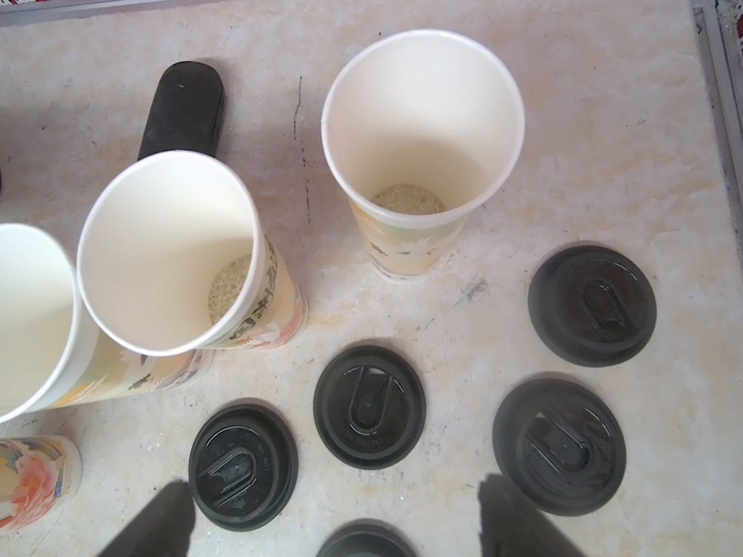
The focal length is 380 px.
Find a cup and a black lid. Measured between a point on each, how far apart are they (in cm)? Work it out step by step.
Cup: at (408, 77), depth ≈ 19.3 cm
Black lid: at (367, 401), depth ≈ 30.0 cm
Gap in the image plane ≈ 18.1 cm
Depth gap = 30.0 - 19.3 = 10.7 cm
Straight-line distance = √(gap in the image plane² + depth gap²) = √(18.1² + 10.7²) = 21.0 cm
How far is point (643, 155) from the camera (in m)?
0.327
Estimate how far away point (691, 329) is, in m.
0.295
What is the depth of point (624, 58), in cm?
34.7
